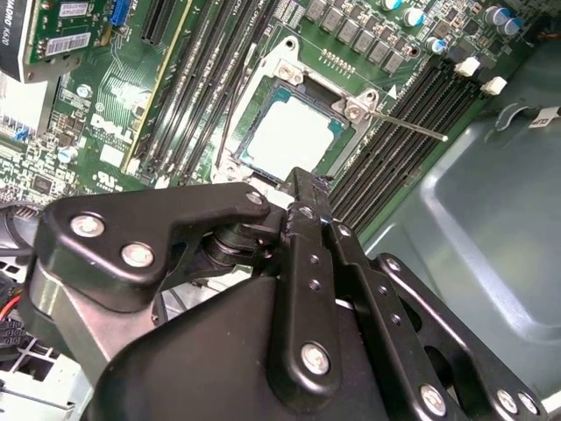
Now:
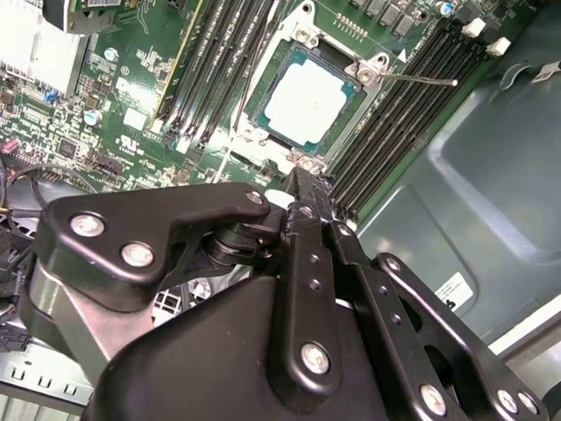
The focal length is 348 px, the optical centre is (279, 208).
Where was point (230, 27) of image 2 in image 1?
[209, 63]
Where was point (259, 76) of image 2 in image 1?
[240, 113]
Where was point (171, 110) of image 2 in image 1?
[148, 147]
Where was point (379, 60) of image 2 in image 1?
[369, 96]
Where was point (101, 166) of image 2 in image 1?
hidden
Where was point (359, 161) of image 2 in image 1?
[349, 198]
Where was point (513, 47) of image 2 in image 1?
[509, 85]
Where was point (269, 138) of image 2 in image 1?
[253, 175]
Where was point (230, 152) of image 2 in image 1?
hidden
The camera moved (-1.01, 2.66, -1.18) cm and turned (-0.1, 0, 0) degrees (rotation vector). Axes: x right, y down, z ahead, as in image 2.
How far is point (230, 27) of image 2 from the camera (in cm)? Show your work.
Same point in image 1: (209, 63)
Lens distortion: small
With the camera's turn undone = (209, 63) rotated by (0.1, 0, 0) degrees = (209, 62)
Parallax in y = 62 − 27 = 35 px
Pixels from centre = 62 − 208 = -146 px
Depth = (focal length × move down − pixels from centre × move ahead) ÷ parallax = (348 × 2.66 − (-146) × (-1.18)) ÷ 35 = (925.68 − 172.28) ÷ 35 = 753.4 ÷ 35 = 21.5 cm
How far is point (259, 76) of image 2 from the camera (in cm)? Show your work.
Same point in image 1: (240, 113)
Lens distortion: small
With the camera's turn undone = (240, 113) rotated by (0.1, 0, 0) degrees = (240, 112)
Parallax in y = 112 − 76 = 36 px
Pixels from centre = 112 − 208 = -96 px
Depth = (focal length × move down − pixels from centre × move ahead) ÷ parallax = (348 × 2.66 − (-96) × (-1.18)) ÷ 36 = (925.68 − 113.28) ÷ 36 = 812.4 ÷ 36 = 22.6 cm
